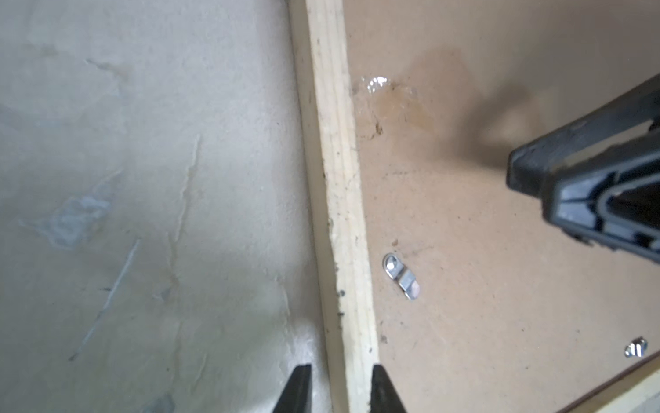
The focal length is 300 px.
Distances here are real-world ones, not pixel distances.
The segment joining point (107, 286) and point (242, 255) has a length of 0.044 m.
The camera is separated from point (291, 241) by 0.121 m.
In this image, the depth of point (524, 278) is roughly 0.159 m.
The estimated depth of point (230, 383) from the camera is 0.112 m.
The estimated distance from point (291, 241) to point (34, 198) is 0.082 m.
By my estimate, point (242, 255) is 0.115 m from the camera.
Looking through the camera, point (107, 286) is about 0.101 m away.
